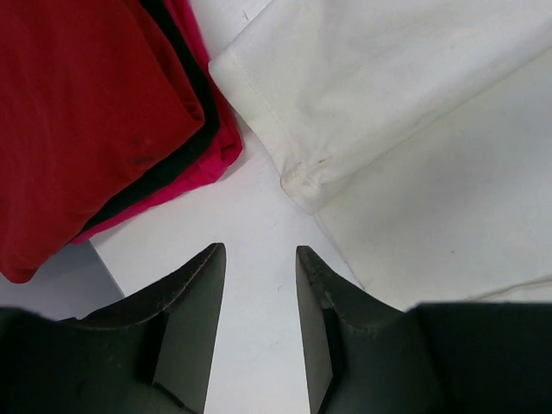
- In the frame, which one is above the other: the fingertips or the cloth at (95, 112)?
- the cloth at (95, 112)
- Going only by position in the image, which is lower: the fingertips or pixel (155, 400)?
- pixel (155, 400)
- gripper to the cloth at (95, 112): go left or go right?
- left
